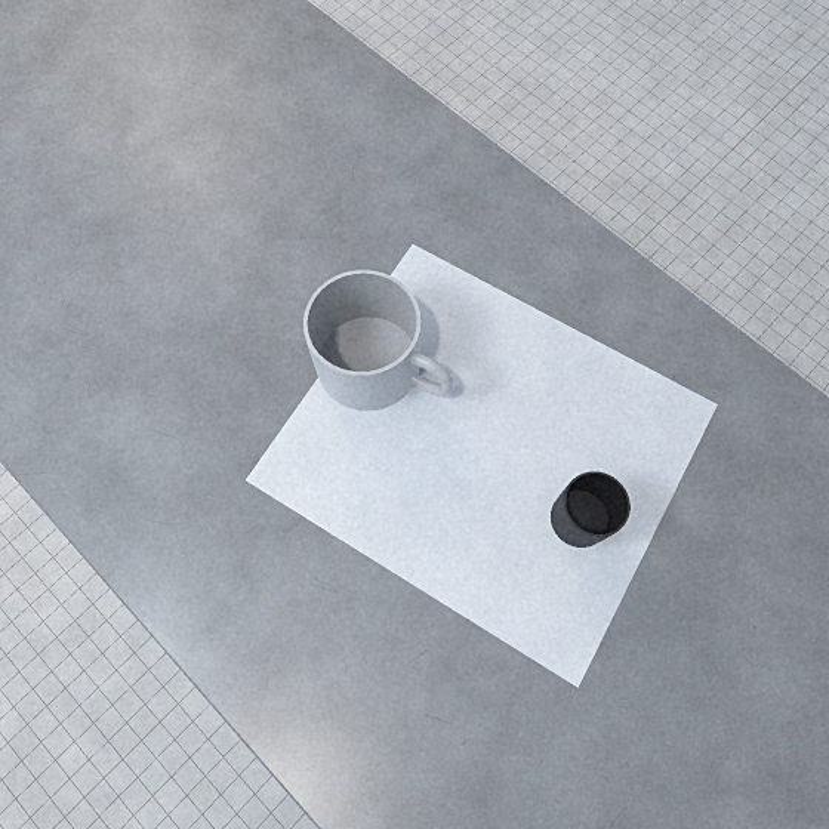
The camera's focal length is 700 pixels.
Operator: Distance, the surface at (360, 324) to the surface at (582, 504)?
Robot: 239 mm
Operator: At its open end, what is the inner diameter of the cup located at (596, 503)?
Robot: 44 mm
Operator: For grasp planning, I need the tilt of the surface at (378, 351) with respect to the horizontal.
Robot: 0°
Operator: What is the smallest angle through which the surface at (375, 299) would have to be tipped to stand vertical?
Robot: 0°
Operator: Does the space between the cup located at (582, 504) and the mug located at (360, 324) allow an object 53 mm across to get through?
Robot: yep
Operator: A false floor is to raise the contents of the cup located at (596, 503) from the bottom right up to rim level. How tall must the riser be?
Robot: 50 mm
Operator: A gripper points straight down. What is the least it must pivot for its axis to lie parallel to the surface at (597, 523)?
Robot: 89°
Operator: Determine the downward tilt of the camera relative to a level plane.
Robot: 71°
